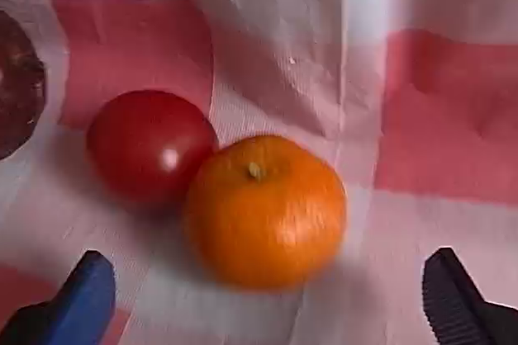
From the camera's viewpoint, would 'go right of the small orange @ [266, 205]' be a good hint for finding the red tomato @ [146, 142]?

No.

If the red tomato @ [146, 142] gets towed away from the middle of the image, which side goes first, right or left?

Left.

